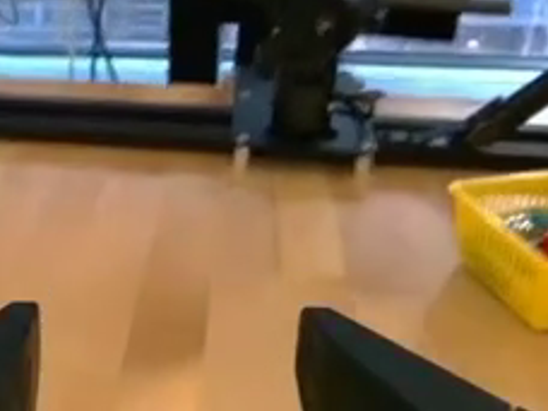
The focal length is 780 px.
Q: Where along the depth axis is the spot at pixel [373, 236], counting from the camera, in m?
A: 0.621
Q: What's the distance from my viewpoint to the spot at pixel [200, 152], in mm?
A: 728
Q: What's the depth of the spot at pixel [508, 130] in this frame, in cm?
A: 73.4
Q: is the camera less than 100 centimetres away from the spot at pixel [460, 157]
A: Yes.
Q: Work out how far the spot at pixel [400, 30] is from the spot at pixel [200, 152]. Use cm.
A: 41.9
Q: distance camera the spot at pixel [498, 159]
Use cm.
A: 73.7
